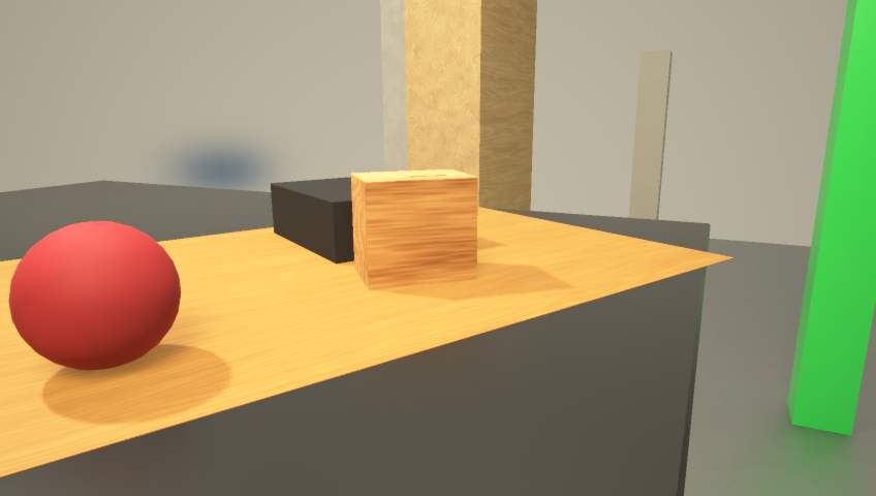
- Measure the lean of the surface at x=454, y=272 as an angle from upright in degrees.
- 0 degrees
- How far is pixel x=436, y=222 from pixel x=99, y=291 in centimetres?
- 19.4 centimetres
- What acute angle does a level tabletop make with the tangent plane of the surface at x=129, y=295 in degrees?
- 77 degrees
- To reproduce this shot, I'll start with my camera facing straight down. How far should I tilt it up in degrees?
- 76 degrees
